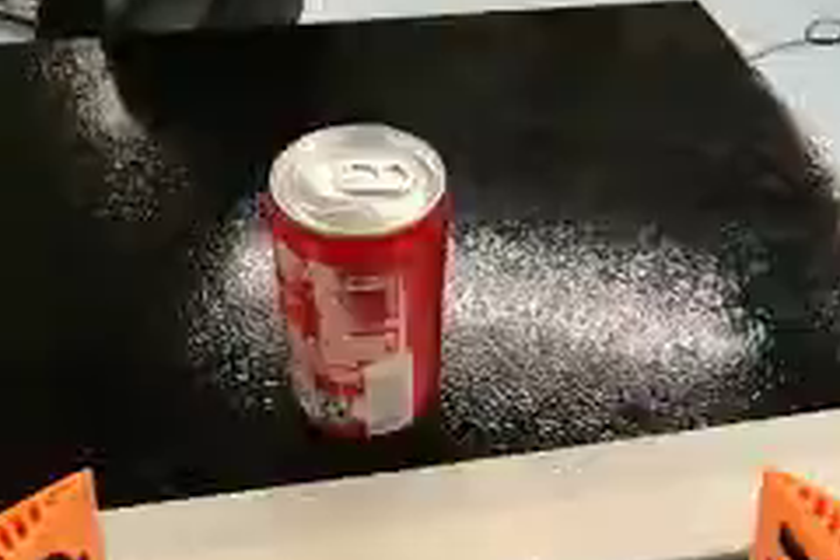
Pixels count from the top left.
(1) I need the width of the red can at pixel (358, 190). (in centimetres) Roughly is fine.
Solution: 5 cm
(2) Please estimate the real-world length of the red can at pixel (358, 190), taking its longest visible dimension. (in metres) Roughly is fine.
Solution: 0.11 m
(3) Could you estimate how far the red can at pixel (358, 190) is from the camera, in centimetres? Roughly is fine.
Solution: 26 cm
